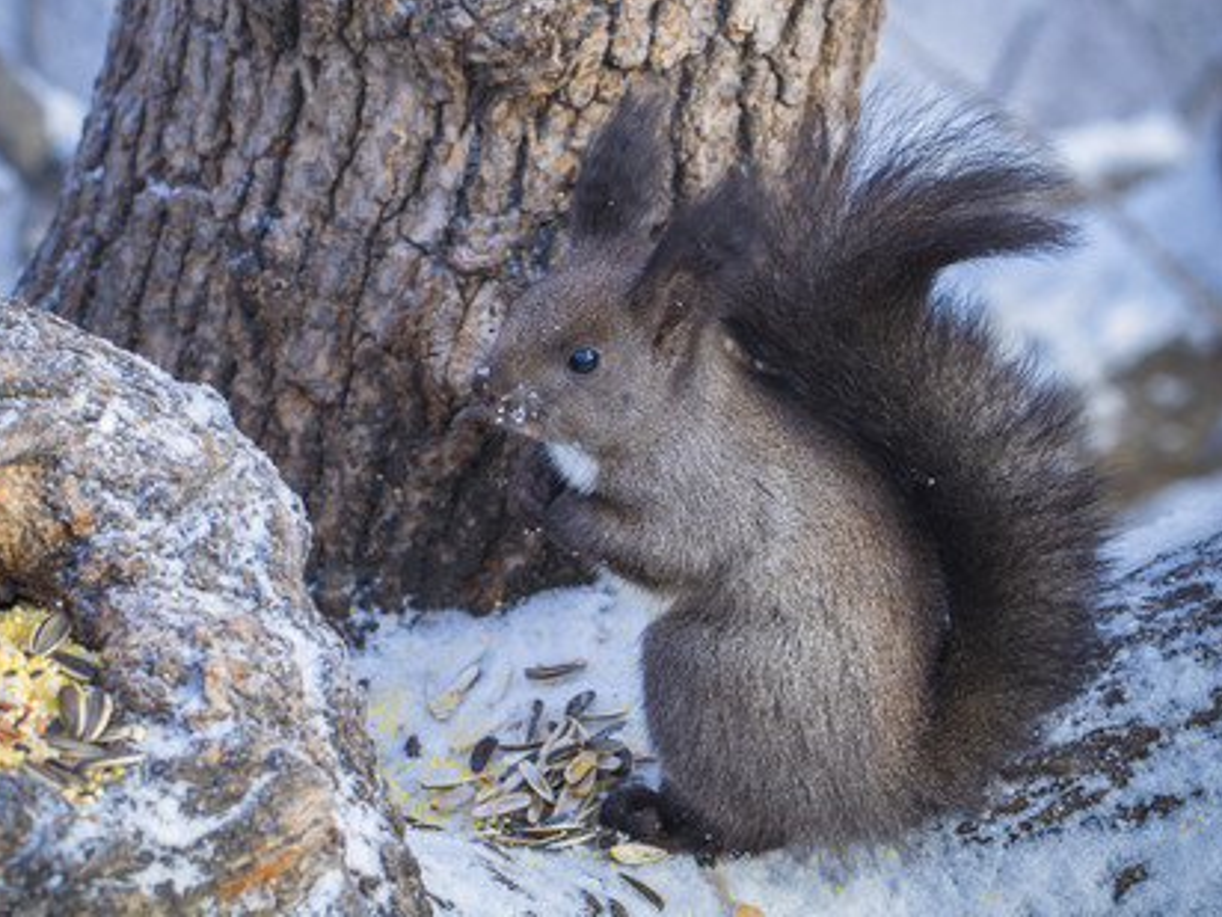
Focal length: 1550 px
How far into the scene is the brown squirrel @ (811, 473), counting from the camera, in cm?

It's 41.2 cm away.

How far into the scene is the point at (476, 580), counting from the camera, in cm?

It's 47.7 cm away.

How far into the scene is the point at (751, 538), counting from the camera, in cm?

It's 41.1 cm away.

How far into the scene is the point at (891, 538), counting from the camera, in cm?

It's 40.5 cm away.

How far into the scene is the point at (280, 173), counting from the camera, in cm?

It's 44.3 cm away.

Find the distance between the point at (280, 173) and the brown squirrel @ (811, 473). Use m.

0.172 m or so.

